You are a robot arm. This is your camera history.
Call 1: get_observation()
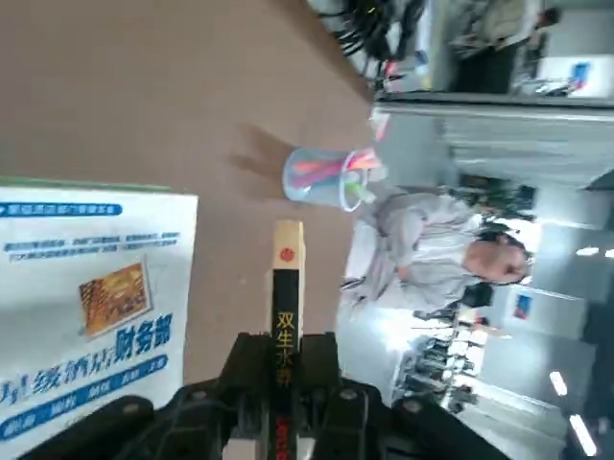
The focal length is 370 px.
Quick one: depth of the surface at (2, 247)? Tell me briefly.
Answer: About 0.216 metres from the camera.
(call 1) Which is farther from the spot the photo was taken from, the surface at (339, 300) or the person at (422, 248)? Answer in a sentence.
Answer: That's the person at (422, 248).
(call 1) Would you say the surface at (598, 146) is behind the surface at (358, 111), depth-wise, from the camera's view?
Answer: yes
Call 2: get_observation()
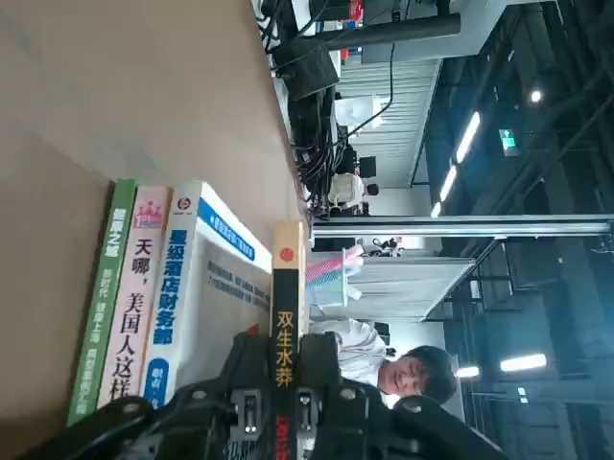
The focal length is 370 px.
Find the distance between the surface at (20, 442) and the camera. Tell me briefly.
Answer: About 0.127 metres.
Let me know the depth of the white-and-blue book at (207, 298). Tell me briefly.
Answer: Looks like 0.177 metres.
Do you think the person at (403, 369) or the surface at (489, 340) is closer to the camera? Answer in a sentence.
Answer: Pretty sure it's the person at (403, 369).
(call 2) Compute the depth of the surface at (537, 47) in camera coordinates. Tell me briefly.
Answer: Around 3.933 metres.
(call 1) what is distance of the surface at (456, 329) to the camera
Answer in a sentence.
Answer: Its depth is about 6.014 metres.
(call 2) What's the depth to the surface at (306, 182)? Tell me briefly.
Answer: 0.837 metres.
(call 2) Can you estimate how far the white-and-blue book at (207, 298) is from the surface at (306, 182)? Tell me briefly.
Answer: Approximately 0.677 metres.
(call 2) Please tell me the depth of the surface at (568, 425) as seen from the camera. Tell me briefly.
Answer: Estimated at 3.790 metres.
